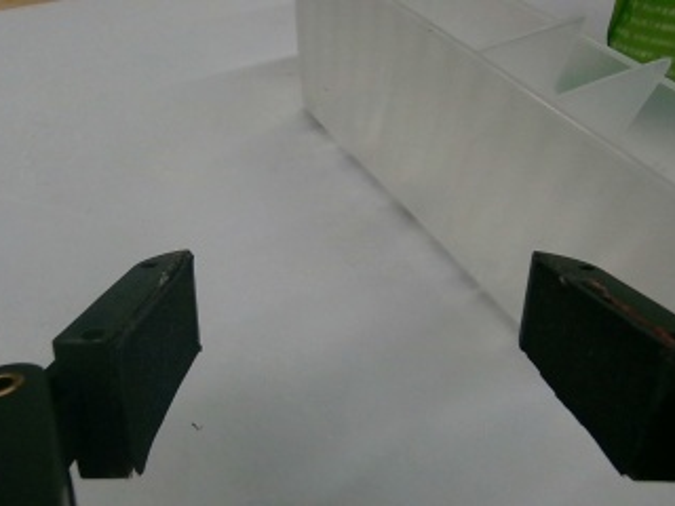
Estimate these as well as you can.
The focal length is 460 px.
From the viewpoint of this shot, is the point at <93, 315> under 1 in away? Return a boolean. false
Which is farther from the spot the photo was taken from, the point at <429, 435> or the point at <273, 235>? the point at <273, 235>
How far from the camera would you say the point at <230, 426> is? 6.3 in
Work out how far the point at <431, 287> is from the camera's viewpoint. 8.1 in
